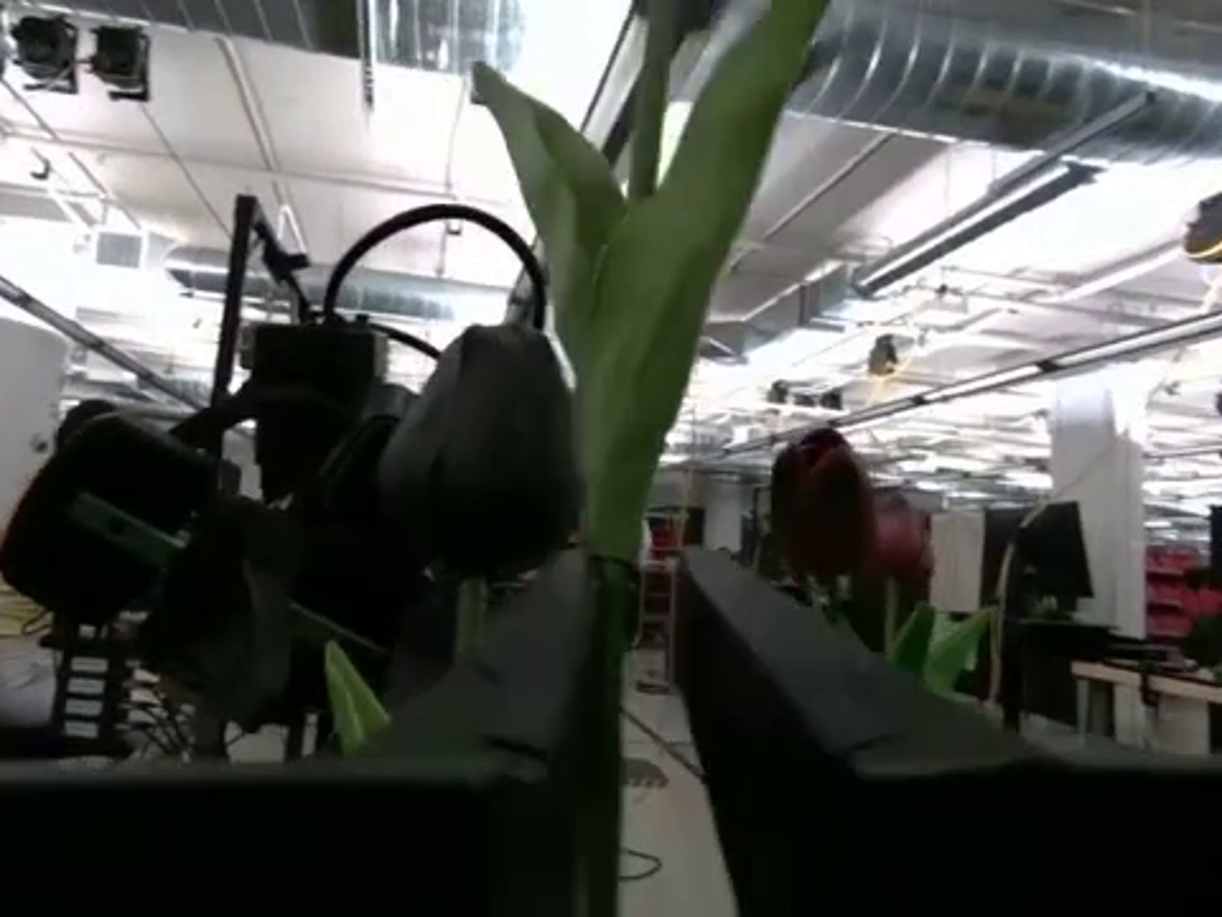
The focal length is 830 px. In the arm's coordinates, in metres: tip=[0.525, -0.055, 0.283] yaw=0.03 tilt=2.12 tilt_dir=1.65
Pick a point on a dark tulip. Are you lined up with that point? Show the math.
Dark tulip: at (477, 444)
Spot straight below the gripper: (622, 594)
Gap right in the image ≈ -0.023 m
Gap up in the image ≈ 0.027 m
Image right, in the arm's axes = (cos(yaw), sin(yaw)) = (cos(0.03), sin(0.03)) = (1.000, 0.030)
Image up, in the arm's axes = (-sin(yaw), cos(yaw)) = (-0.030, 1.000)
Move = gap right × image right + gap up × image up = -0.023 × (1.000, 0.030) + 0.027 × (-0.030, 1.000) = (-0.024, 0.026) m
New position = tip + move = (0.525, -0.055) + (-0.024, 0.026) = (0.501, -0.029) m
Distance to move = √((-0.024)² + 0.026²) = 0.035 m
Lined up (within 0.02 m)? 0.035 ≥ 0.02, so no
